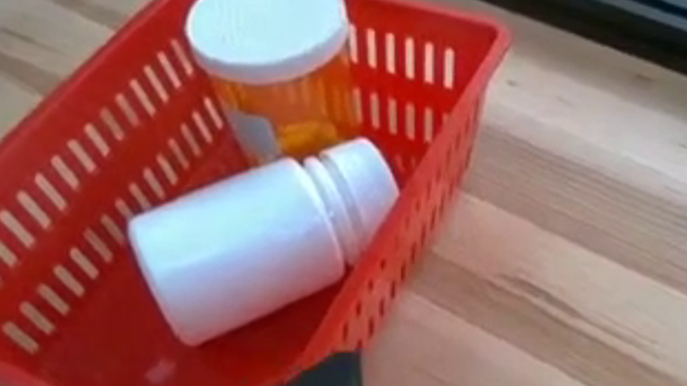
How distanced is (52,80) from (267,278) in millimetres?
167

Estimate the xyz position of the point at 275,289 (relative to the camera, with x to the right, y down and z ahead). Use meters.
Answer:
(-0.018, 0.027, 0.205)

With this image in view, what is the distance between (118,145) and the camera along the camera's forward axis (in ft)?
0.789

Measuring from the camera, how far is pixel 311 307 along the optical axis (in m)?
0.227

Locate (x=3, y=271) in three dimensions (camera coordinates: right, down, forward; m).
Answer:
(-0.091, 0.022, 0.214)

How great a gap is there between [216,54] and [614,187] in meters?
0.138

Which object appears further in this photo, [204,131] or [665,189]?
[204,131]

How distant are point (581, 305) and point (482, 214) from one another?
4.8 cm

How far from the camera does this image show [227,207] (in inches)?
8.13

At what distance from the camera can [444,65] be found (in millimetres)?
233

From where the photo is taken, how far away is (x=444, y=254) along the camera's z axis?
0.236 meters

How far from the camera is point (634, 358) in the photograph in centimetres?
20.0

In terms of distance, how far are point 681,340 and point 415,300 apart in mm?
83

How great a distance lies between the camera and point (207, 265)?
200 mm

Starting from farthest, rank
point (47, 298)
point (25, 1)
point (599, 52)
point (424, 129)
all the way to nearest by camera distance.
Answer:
point (25, 1) > point (599, 52) > point (424, 129) > point (47, 298)

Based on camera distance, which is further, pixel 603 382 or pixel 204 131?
pixel 204 131

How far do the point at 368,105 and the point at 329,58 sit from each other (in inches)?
1.99

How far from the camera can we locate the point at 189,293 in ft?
0.654

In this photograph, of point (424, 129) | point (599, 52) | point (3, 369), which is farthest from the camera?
point (599, 52)

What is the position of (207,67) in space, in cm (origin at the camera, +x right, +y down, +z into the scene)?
(-3.6, -3.4, 21.0)

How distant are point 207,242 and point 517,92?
0.461 feet

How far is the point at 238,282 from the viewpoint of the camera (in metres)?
0.202
